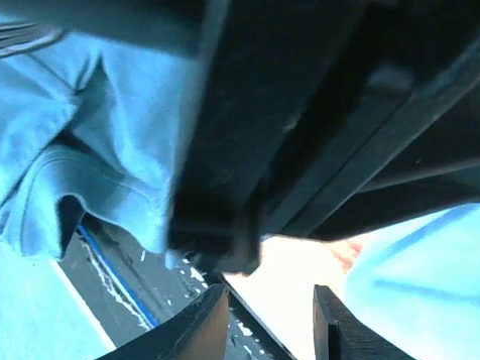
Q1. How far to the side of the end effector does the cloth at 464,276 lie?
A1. 0.066 m to the right.

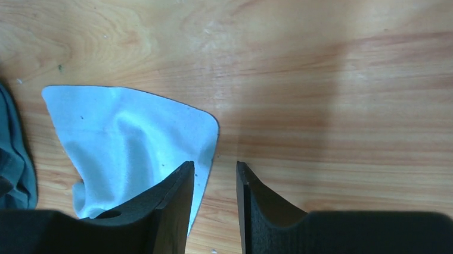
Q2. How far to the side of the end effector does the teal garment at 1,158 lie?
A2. 0.185 m to the left.

